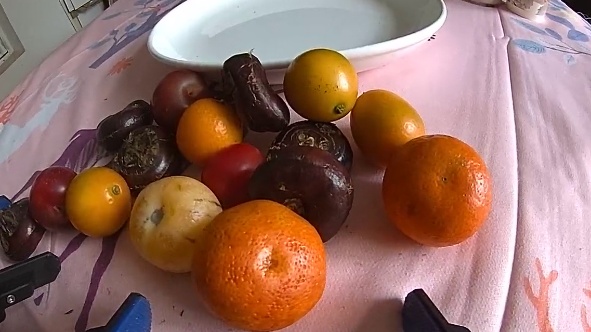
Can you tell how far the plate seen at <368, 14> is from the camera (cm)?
about 25.1 centimetres
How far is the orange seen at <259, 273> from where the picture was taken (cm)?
about 9.5 centimetres
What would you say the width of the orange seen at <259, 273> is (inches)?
about 1.7 inches
